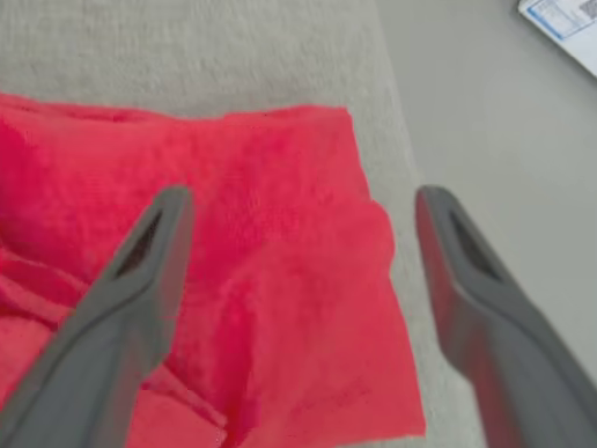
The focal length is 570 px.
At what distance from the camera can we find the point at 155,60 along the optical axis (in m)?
0.241

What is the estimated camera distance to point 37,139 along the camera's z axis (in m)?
0.191

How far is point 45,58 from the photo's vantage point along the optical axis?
22.3cm

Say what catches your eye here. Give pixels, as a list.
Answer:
- red soft-fabric jersey garment (275, 225)

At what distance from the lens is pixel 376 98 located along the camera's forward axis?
0.282 metres

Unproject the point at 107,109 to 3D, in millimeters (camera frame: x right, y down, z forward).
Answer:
(-76, -46, 221)

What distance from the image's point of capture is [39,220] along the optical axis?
0.634ft

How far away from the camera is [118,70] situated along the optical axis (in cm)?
23.4

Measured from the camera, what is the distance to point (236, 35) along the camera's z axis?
0.260 meters

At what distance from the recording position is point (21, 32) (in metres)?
0.223
